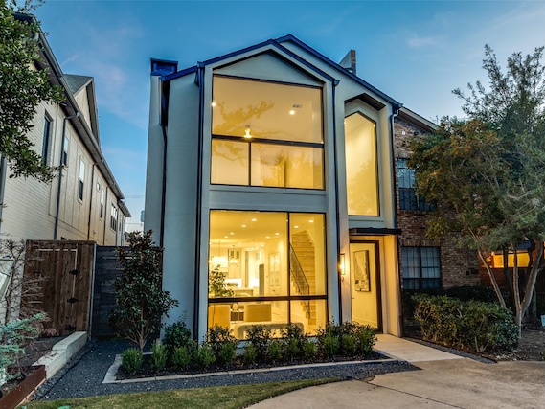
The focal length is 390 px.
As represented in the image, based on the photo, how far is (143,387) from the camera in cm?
603

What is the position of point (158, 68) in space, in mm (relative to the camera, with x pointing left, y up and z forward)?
(3479, 4161, 11992)

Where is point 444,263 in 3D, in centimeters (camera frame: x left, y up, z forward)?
(-515, -177, 1150)

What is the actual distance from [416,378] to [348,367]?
128 cm

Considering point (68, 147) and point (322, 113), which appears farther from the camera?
point (68, 147)

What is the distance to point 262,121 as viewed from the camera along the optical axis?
958cm

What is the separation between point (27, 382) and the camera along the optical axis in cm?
535

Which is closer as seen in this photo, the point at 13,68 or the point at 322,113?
the point at 13,68

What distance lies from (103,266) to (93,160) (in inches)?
351

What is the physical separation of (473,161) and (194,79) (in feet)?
23.1

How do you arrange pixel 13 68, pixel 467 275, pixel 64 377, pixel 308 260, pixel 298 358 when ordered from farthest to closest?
1. pixel 467 275
2. pixel 308 260
3. pixel 298 358
4. pixel 64 377
5. pixel 13 68

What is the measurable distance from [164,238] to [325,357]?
4452 mm

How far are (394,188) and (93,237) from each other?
45.0 ft

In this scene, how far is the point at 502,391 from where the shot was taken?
226 inches

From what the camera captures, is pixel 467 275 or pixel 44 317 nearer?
pixel 44 317

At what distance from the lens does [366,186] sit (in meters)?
11.1

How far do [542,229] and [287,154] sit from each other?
5.95 meters

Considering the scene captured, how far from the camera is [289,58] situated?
9.76 meters

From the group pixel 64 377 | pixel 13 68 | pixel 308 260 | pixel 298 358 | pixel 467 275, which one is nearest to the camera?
pixel 13 68

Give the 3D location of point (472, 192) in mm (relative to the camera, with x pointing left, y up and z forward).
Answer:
(-4830, 303, 9267)

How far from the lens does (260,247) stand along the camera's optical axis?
29.8ft

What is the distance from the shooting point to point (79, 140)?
47.1 feet

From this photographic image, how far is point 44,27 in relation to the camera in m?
6.57
